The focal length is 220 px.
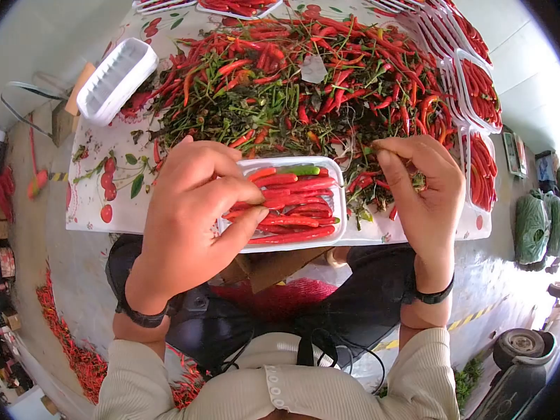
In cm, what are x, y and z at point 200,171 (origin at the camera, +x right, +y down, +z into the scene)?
(-5.3, -2.6, 13.5)

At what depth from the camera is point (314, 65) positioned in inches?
7.96

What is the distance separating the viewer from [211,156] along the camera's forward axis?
14.2 centimetres

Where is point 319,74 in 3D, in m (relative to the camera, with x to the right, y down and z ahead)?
(0.045, -0.149, 0.200)

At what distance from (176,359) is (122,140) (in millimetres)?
898

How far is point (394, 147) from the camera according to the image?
154mm

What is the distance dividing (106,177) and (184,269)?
21.3cm

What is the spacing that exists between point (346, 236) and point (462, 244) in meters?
1.019

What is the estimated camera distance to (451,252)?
0.540ft

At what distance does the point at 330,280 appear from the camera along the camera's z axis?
0.735 meters

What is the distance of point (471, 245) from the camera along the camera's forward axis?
0.793 m

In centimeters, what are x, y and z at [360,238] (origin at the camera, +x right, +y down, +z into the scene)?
(9.7, 3.3, 24.3)

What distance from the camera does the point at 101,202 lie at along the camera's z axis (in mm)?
220

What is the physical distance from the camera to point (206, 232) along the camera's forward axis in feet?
0.438

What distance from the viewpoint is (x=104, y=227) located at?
0.721 ft
